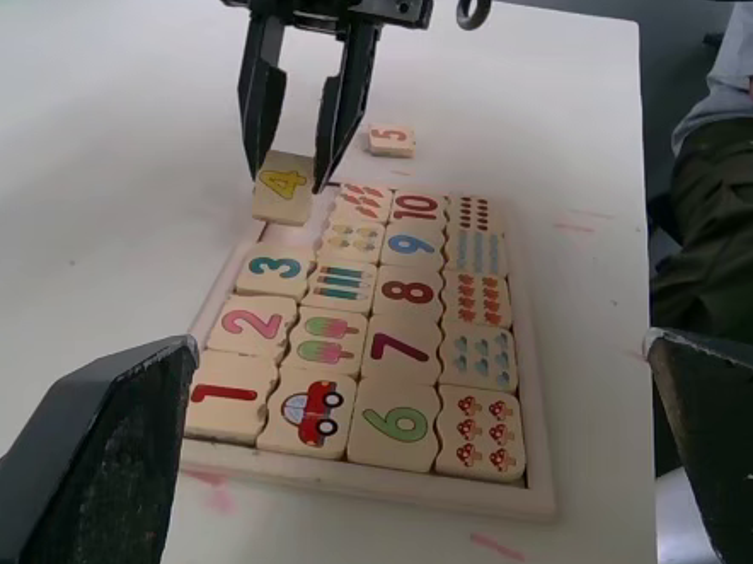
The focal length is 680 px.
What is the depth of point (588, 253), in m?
0.33
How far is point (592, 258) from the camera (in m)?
0.33
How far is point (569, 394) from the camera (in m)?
0.24
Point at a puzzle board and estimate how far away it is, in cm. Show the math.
Pixel: (426, 345)
Endpoints: (196, 318), (537, 361)
Size in the image = sqrt((537 - 196)^2 + (361 - 318)^2) = 344 px
Actual size: about 13.0 cm
Depth = focal length * actual size / size in the image = 680 * 13.0 / 344 = 25.7 cm
